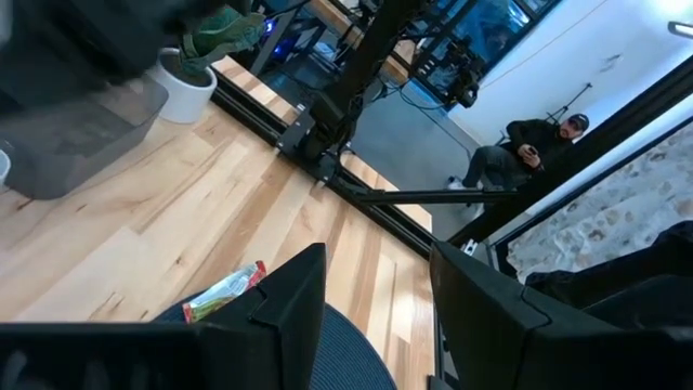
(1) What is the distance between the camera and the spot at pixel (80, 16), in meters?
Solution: Approx. 0.151 m
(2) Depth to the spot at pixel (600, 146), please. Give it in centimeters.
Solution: Approx. 56.4 cm
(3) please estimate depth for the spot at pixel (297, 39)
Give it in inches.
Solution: Approx. 105.3 in
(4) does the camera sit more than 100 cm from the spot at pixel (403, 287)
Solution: No
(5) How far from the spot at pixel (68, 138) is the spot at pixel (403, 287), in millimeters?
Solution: Approx. 556 mm
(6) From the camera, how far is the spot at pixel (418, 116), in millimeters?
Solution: Approx. 4376 mm
